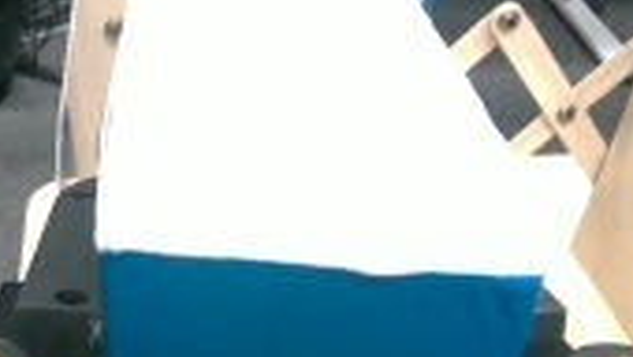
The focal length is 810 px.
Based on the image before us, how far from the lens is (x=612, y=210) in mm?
389

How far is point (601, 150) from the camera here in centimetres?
39.1

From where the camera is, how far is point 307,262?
61 mm

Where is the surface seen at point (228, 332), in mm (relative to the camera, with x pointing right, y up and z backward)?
(-7, -12, -64)

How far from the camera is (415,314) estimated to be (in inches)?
2.51

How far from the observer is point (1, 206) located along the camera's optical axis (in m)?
1.388

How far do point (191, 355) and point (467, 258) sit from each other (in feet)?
0.074

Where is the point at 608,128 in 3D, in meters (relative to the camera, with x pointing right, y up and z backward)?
(0.572, 0.099, -1.740)

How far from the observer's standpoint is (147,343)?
0.063 m

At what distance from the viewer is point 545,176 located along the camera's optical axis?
1.652ft

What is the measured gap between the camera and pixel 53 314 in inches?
2.95

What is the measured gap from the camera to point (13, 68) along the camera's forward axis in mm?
1712

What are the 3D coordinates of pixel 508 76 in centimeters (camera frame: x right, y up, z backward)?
(41.4, 22.7, -190.3)
